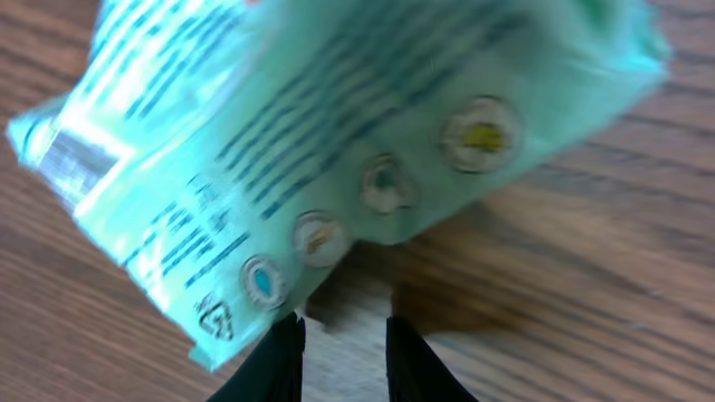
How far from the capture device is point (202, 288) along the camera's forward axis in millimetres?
82

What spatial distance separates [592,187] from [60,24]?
0.139 m

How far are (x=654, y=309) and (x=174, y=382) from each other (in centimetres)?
14.4

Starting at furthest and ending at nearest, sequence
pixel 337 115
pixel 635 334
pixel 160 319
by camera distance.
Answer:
1. pixel 160 319
2. pixel 635 334
3. pixel 337 115

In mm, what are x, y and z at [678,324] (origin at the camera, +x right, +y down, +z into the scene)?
(76, 29, 84)

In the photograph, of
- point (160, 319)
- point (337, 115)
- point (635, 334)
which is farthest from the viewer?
point (160, 319)

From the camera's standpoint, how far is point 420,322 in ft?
0.322

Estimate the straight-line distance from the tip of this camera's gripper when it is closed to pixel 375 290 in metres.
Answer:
0.012

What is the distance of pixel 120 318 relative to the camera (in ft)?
0.400

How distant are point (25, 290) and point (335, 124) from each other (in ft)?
0.452

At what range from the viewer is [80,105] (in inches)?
3.01

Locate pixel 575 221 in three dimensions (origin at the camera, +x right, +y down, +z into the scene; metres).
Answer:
(0.051, 0.005, 0.082)

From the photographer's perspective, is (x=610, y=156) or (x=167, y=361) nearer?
(x=610, y=156)

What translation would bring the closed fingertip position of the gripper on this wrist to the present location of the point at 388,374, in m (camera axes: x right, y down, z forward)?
(0.010, 0.014, 0.006)

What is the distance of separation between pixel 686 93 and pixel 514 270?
50 millimetres

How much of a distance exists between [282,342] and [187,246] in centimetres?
3.0

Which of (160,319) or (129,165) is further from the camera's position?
(160,319)

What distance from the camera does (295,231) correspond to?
73 millimetres

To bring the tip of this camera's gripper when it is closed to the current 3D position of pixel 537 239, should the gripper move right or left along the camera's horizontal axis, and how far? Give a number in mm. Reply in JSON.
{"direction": "right", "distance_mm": 44}

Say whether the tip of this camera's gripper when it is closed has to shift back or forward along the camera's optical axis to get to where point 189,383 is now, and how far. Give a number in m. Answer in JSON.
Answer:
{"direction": "forward", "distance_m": 0.029}

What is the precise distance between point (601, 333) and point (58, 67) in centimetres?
16.0

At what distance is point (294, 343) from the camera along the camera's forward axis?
3.03 inches

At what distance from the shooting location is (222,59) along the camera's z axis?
6.8 cm

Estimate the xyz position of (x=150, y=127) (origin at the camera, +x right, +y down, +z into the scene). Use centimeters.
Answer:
(-4.2, -1.5, 7.5)

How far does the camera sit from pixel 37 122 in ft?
0.262

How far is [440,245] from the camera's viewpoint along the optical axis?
0.091m

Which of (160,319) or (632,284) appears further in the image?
(160,319)
